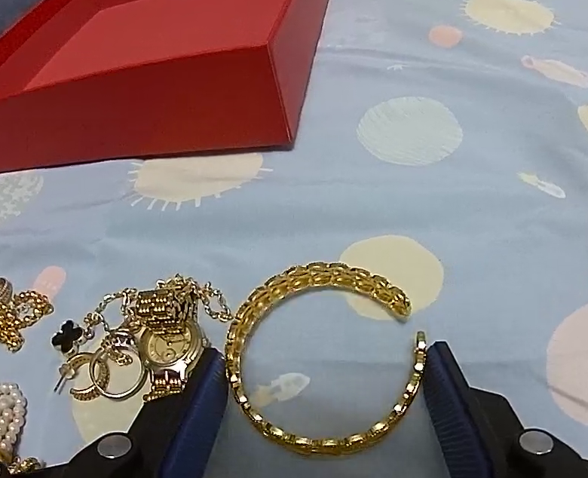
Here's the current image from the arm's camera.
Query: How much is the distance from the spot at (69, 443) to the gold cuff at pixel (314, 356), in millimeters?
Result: 86 mm.
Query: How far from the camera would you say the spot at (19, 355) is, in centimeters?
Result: 15.3 cm.
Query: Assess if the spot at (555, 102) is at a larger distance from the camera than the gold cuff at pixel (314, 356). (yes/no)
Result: Yes.
